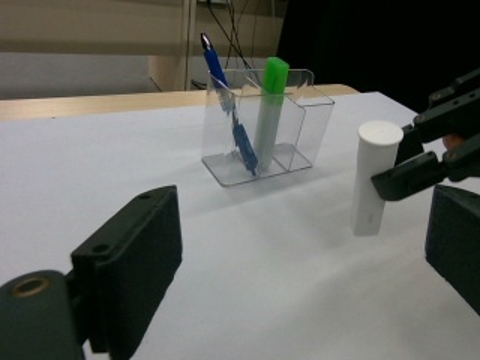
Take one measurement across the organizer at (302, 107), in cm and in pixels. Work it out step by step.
True size ≈ 13.3 cm
Edge pixels: (204, 127), (326, 127)
Apparent size = 326 - 204 = 122 px
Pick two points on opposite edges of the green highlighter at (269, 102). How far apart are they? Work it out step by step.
True size ≈ 10.1 cm
Edge pixels: (259, 160), (278, 59)
Apparent size = √((278 - 259)² + (160 - 59)²) = 103 px
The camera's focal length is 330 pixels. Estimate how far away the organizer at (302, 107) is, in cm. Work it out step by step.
Distance = focal length × true size / apparent size = 330 × 13.3 / 122 = 36.0 cm
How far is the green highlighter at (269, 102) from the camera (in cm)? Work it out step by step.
Distance = focal length × true size / apparent size = 330 × 10.1 / 103 = 32.4 cm
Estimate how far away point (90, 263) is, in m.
0.062
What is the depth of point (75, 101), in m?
0.457
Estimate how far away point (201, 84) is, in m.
1.873
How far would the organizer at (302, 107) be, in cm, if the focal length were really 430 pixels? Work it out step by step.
Distance = focal length × true size / apparent size = 430 × 13.3 / 122 = 46.9 cm
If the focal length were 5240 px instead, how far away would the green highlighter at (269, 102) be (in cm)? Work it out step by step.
Distance = focal length × true size / apparent size = 5240 × 10.1 / 103 = 513.8 cm
